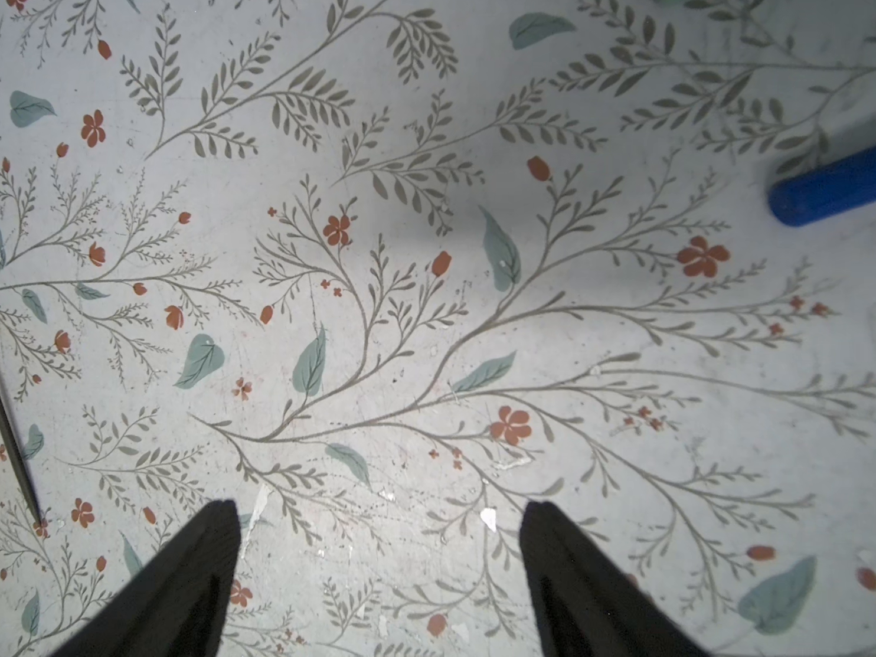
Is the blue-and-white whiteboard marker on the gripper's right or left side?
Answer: It's right for the blue-and-white whiteboard marker.
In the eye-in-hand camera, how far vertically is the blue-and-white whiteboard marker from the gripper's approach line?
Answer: The blue-and-white whiteboard marker is 0.058 m up.
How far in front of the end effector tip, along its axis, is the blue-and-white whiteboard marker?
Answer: About 0.064 m, forward only.
